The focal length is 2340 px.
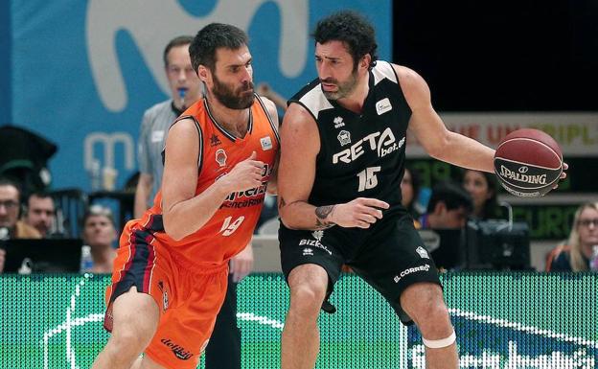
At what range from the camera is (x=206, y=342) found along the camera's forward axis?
12102 millimetres

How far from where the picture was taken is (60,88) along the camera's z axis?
2128cm

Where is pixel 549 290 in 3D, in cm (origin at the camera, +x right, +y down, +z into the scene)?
(152, 65, 1421)

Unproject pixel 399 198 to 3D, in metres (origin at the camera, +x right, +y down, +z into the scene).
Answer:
(0.53, 0.08, 12.37)

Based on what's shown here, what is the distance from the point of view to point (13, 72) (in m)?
21.0

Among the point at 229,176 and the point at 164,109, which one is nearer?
the point at 229,176

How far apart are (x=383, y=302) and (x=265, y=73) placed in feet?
23.6

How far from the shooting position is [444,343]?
37.7ft

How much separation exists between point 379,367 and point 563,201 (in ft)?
39.4

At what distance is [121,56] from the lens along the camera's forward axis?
21484mm

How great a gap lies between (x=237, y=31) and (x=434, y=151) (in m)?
1.50

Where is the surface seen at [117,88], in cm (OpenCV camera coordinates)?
(-166, -88, 2141)

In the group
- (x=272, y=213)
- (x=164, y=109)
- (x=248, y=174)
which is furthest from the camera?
(x=272, y=213)

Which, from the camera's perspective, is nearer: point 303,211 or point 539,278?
point 303,211

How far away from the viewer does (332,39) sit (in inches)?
453

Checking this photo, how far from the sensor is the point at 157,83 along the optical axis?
21500mm

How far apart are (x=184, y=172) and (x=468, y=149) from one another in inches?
75.5

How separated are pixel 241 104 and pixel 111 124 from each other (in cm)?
1026

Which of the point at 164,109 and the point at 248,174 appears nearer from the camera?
the point at 248,174

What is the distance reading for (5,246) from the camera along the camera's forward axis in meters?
15.5

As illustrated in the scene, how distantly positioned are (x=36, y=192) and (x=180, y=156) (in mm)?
9073

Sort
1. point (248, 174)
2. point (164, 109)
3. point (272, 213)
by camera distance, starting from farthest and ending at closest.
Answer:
point (272, 213)
point (164, 109)
point (248, 174)

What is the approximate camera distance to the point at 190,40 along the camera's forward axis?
14117 millimetres
